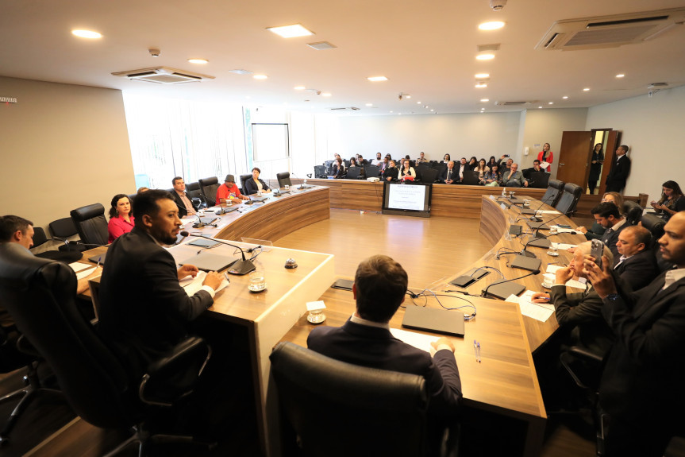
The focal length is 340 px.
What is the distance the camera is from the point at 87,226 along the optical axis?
12.1ft

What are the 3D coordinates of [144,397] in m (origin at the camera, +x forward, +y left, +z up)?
(1.59, 0.94, -0.80)

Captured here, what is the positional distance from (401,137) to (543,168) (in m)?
5.61

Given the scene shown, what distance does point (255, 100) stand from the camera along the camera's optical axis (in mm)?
8320

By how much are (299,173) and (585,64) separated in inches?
423

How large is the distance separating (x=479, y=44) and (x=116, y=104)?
6.05 m

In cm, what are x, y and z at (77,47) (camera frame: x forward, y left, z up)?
(314, 247, 168)

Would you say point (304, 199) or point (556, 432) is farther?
point (304, 199)

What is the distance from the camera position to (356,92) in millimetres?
6852

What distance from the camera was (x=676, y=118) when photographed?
619 cm

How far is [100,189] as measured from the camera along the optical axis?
19.4ft

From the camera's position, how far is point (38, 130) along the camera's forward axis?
16.2ft

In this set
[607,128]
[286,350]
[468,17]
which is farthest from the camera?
[607,128]

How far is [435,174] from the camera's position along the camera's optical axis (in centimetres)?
905

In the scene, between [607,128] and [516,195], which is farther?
[607,128]

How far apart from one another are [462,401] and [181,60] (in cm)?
428

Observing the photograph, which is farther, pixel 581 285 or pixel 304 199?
pixel 304 199

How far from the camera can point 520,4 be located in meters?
2.22

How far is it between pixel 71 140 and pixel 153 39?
3.62 meters

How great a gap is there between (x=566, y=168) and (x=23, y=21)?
520 inches

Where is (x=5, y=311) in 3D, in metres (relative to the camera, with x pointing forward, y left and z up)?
(2.12, 2.12, -0.52)

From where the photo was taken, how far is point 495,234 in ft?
18.6

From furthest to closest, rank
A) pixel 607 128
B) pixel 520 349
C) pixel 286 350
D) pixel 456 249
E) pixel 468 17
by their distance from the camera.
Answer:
pixel 607 128 → pixel 456 249 → pixel 468 17 → pixel 520 349 → pixel 286 350
